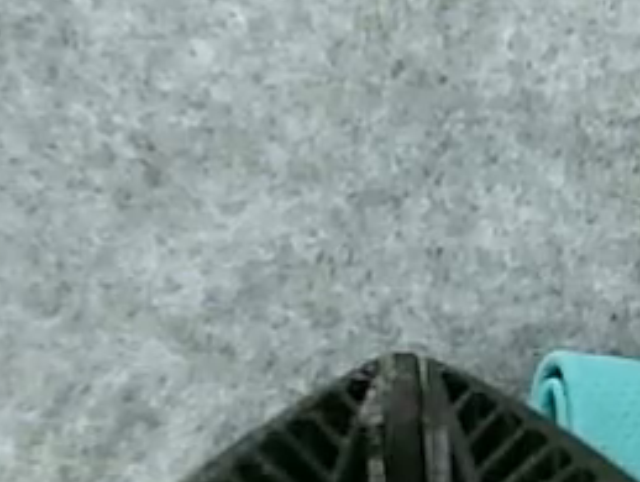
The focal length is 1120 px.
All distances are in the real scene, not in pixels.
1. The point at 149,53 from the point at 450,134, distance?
1.6 inches
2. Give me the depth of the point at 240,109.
6.0 inches
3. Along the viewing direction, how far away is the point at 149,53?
6.1 inches
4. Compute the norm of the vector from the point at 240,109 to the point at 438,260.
1.3 inches
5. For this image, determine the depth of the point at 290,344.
6.0 inches
